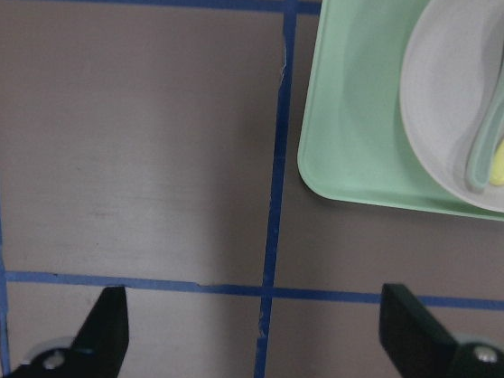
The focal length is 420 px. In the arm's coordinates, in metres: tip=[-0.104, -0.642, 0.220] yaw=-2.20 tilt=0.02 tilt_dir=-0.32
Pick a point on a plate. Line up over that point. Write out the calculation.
Plate: pixel (452, 57)
Spot straight below the gripper: (242, 192)
Offset right in the image ≈ 0.166 m
Offset up in the image ≈ 0.106 m
Image right, in the arm's axes = (cos(yaw), sin(yaw)) = (cos(-2.20), sin(-2.20)) = (-0.589, -0.808)
Image up, in the arm's axes = (-sin(yaw), cos(yaw)) = (0.808, -0.589)
Move = offset right × image right + offset up × image up = 0.166 × (-0.589, -0.808) + 0.106 × (0.808, -0.589) = (-0.012, -0.197) m
Goal = tip + move = (-0.104, -0.642) + (-0.012, -0.197) = (-0.116, -0.839) m
Length of the move = √((-0.012)² + (-0.197)²) = 0.197 m
Already lined up (within 0.02 m)? 0.197 ≥ 0.02, so no
